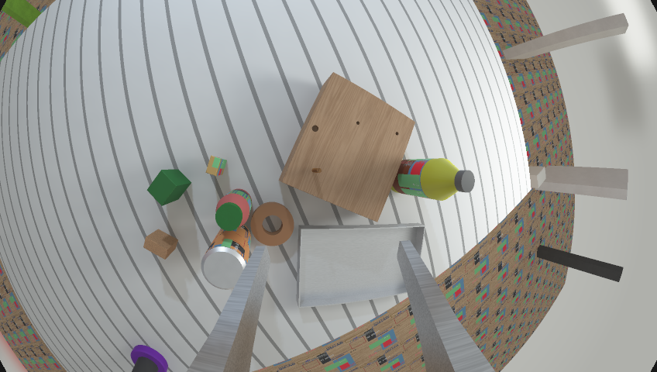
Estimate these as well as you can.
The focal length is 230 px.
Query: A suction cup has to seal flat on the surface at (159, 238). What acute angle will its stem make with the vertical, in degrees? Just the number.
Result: 90
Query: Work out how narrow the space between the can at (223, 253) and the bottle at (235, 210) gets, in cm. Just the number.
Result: 0.9
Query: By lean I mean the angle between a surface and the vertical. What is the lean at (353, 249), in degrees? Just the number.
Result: 90
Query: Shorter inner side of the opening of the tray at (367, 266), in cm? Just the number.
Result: 14.2
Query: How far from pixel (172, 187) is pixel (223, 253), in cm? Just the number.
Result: 12.0
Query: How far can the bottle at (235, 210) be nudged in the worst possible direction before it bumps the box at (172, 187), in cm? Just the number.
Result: 6.3
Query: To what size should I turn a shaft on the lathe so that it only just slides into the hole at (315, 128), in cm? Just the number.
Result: 0.9
